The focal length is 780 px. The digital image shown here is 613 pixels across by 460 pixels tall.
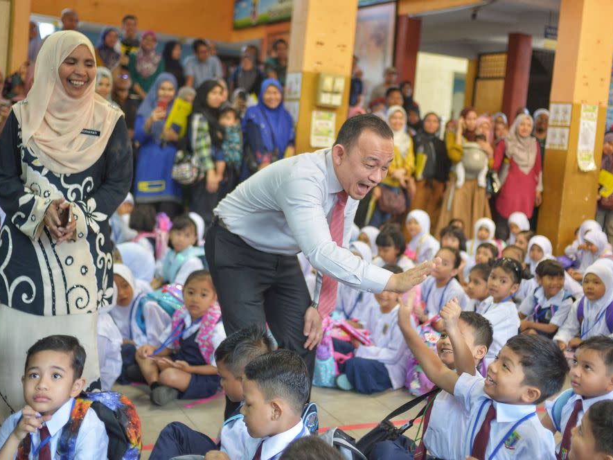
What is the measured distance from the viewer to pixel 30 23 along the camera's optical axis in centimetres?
832

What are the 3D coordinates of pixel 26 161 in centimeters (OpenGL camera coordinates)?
(-96, 24, -270)

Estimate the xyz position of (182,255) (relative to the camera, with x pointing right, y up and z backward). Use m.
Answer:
(-0.81, -0.17, -5.14)

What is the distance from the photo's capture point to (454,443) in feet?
8.52

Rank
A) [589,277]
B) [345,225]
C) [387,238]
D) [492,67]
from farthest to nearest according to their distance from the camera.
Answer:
[492,67], [387,238], [589,277], [345,225]

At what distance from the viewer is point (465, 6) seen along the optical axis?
30.5 ft

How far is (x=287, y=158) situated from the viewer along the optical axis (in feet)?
8.77

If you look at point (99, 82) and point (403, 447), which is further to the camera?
point (99, 82)

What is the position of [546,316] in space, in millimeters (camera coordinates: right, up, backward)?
(1596, -579, -5170)

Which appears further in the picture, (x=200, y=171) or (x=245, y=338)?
(x=200, y=171)

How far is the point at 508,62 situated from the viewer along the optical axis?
11.8 m

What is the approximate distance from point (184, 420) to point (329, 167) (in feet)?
5.46

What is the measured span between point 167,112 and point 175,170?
513 millimetres

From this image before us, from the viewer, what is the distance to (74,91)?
2.69 m

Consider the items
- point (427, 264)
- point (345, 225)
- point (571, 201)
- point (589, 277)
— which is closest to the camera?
point (427, 264)

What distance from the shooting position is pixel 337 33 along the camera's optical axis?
21.8 feet

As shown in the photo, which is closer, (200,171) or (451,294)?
(451,294)

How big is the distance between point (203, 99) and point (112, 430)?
169 inches

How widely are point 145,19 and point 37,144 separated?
10.4 metres

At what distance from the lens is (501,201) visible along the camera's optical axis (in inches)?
321

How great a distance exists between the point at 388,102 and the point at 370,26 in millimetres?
3053

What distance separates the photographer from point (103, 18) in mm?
12100

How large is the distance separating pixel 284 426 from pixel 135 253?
3106mm
